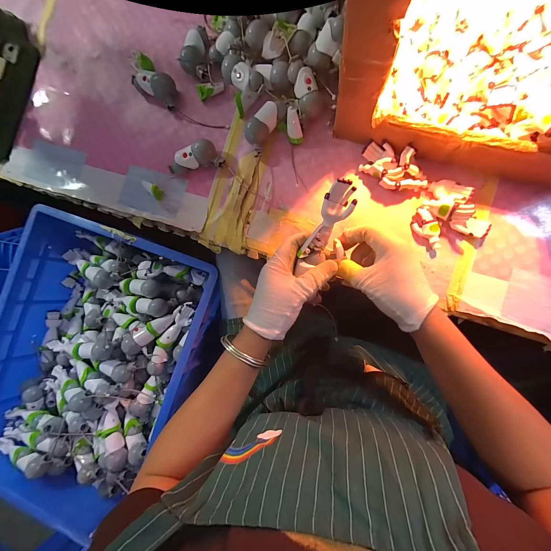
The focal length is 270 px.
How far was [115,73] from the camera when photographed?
46.2 centimetres

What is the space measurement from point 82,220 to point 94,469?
465 mm

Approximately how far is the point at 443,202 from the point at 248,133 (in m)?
0.28

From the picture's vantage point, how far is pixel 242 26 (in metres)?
0.39

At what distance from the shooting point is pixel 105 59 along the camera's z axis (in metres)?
0.47

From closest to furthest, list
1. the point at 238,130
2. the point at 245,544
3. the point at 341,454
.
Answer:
1. the point at 245,544
2. the point at 341,454
3. the point at 238,130

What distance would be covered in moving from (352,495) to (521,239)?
0.37 meters

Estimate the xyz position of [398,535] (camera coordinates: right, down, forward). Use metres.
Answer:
(0.077, 0.162, 0.167)

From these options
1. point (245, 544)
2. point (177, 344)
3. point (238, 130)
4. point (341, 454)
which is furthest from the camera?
point (177, 344)

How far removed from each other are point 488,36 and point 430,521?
487 millimetres

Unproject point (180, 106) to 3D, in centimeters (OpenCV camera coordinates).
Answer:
(-15.7, -27.9, 44.3)

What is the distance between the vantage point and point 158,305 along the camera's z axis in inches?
20.42

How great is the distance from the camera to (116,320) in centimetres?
55.2

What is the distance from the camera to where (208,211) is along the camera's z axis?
16.61 inches

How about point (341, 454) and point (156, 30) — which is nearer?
point (341, 454)

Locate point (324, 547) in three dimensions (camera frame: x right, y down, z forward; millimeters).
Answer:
(31, 170, 168)

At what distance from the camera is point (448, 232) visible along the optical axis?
366 millimetres

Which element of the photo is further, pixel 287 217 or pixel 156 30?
pixel 156 30

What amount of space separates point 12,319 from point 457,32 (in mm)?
871

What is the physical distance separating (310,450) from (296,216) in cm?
29.4

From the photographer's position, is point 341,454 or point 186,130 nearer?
point 341,454

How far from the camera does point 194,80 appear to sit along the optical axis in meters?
0.43

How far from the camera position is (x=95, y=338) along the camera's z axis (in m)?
0.57
